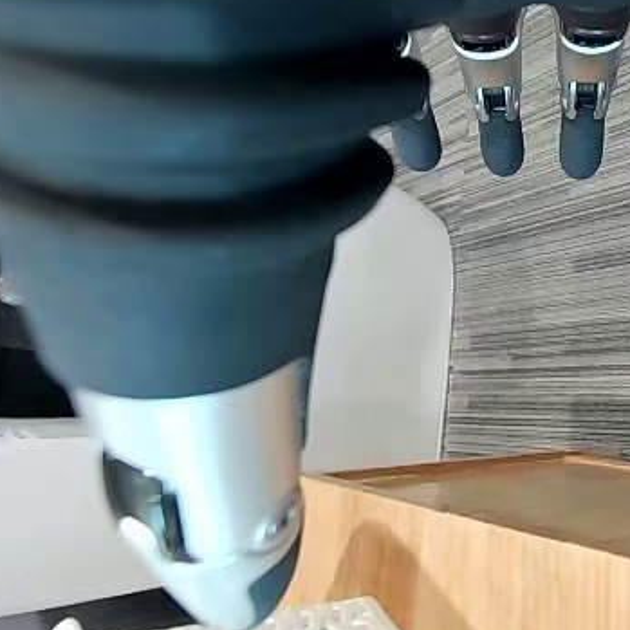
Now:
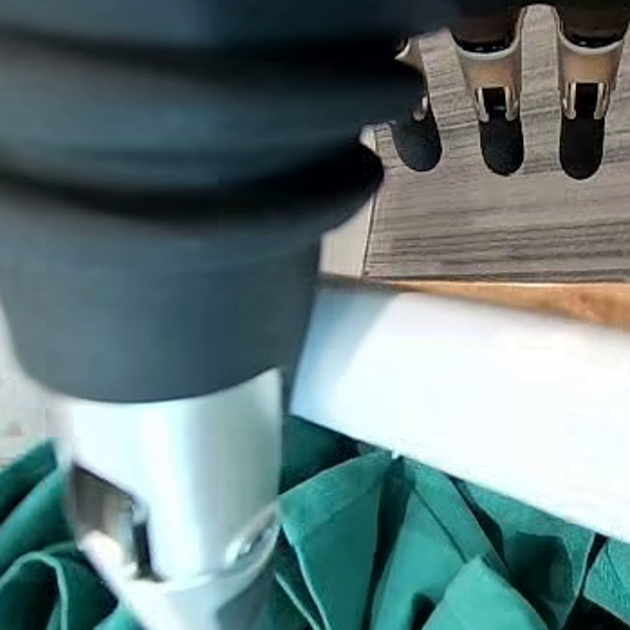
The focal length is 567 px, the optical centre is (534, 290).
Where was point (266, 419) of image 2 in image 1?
on the gripper
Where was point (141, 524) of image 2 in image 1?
on the gripper
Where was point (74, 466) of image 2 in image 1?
on the gripper
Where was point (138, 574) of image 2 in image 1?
on the gripper
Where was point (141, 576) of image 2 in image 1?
on the gripper
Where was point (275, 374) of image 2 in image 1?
on the gripper
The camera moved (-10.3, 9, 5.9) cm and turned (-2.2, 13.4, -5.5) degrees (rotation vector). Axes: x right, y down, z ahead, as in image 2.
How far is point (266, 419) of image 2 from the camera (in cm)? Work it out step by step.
Match in image 1: it moves with the camera, so can't triangulate
Depth ~ 7.2 cm
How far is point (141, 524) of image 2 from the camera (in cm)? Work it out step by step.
Match in image 1: it moves with the camera, so can't triangulate
Depth ~ 7.0 cm
